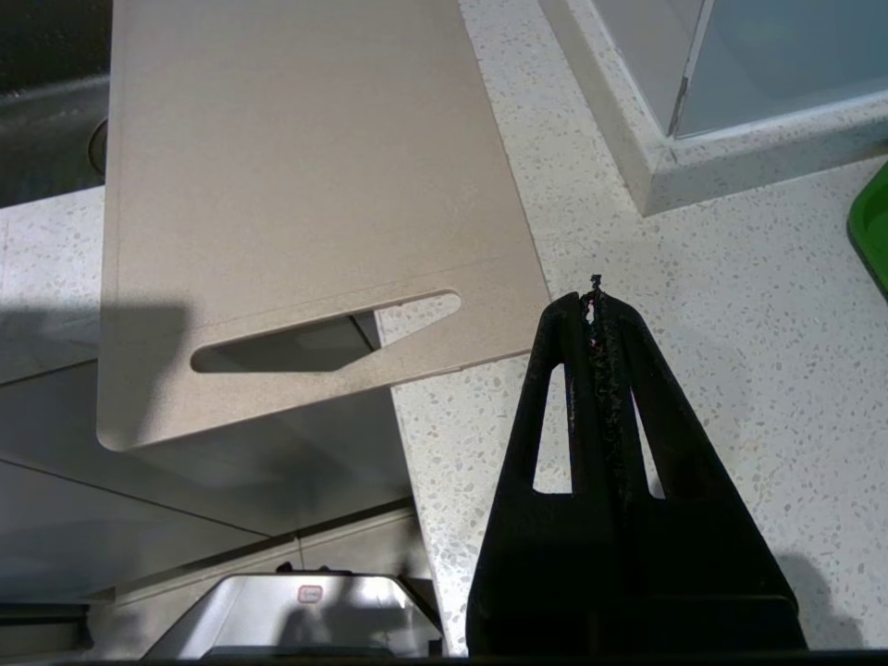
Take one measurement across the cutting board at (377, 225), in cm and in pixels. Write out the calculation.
Physical size ≈ 24.9 cm
Opposite edges: (104, 225), (526, 225)
Size in pixels = 526 − 104 = 422 px
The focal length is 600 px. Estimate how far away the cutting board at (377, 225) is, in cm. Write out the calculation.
Distance = focal length × physical size / size in pixels = 600 × 24.9 / 422 = 35.4 cm
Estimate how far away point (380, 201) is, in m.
0.36
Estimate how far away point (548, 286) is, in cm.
33.4
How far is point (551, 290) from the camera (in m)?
0.33
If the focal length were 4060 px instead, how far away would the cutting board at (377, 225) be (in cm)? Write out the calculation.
Distance = focal length × physical size / size in pixels = 4060 × 24.9 / 422 = 239.6 cm
